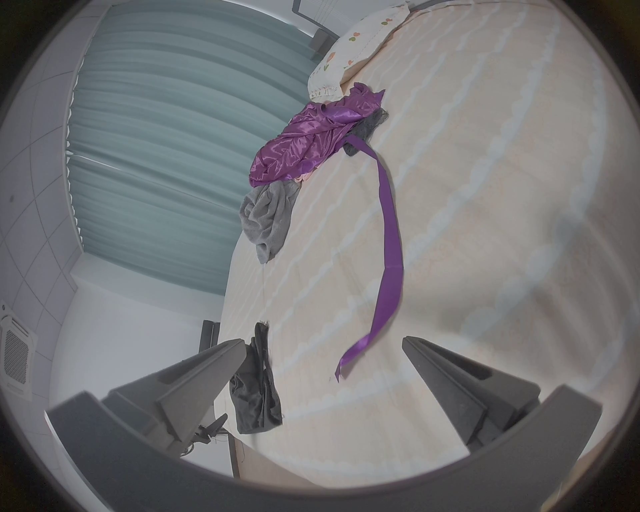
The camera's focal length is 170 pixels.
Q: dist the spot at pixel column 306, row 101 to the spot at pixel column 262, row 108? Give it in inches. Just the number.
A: 14.0
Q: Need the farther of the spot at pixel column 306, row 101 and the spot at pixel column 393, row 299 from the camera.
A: spot at pixel column 306, row 101
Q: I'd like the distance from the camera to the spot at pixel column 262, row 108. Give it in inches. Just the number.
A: 41.9
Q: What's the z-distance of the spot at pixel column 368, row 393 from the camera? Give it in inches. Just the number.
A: 4.9
